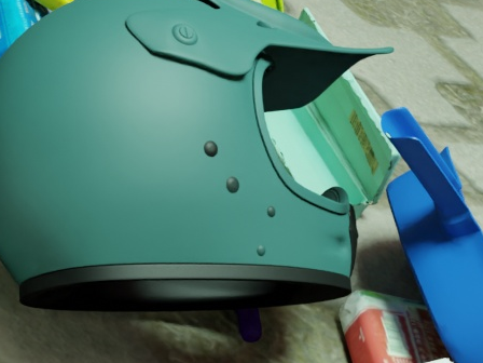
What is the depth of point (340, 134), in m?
0.807
